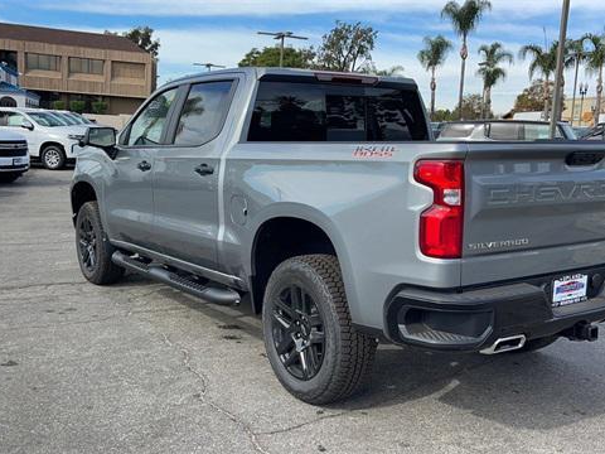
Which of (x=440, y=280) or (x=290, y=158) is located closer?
(x=440, y=280)

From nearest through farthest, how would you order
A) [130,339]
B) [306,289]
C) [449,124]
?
[306,289]
[130,339]
[449,124]

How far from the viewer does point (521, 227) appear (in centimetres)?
317

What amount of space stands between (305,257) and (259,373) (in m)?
0.94

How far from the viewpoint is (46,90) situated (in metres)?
70.4

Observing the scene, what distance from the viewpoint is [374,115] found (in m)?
4.85

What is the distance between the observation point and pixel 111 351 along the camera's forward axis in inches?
180

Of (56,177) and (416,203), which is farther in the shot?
(56,177)

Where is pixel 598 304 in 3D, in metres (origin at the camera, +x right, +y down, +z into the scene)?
(1.54, 0.41, 3.49)

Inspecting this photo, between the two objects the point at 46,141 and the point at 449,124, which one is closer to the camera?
the point at 449,124

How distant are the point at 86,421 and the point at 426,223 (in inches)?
80.5

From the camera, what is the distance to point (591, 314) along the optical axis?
11.2ft

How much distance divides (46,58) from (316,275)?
7425cm

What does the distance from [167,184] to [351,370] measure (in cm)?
219

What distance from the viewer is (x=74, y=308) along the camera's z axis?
5615 mm

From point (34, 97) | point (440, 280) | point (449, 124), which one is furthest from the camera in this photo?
point (34, 97)

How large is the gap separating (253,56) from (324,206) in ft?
229

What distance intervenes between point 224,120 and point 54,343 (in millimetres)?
1958

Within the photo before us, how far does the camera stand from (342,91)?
468 cm

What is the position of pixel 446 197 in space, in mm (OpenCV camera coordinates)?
(639, -131, 2964)

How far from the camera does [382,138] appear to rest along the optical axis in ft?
16.0

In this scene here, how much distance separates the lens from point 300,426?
352cm

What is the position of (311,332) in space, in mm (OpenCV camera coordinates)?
(53, 585, 3734)
